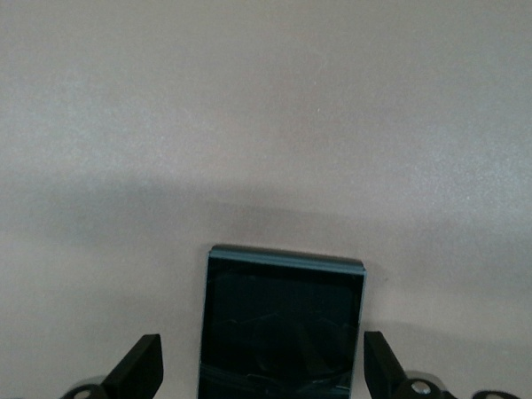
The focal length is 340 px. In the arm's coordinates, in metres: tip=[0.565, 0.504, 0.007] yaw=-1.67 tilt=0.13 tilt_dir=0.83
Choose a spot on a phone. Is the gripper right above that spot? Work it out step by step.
Phone: pixel (282, 341)
Where the gripper would land: (263, 339)
Gap right in the image ≈ 0.010 m
Gap up in the image ≈ 0.002 m
Image right, in the arm's axes = (cos(yaw), sin(yaw)) = (cos(-1.67), sin(-1.67)) = (-0.099, -0.995)
Image up, in the arm's axes = (-sin(yaw), cos(yaw)) = (0.995, -0.099)
Move = gap right × image right + gap up × image up = 0.010 × (-0.099, -0.995) + 0.002 × (0.995, -0.099) = (0.001, -0.010) m
New position = tip + move = (0.565, 0.504) + (0.001, -0.010) = (0.566, 0.494) m
Distance to move = √(0.001² + (-0.010)²) = 0.010 m
Lined up (within 0.02 m)? 0.010 < 0.02, so yes
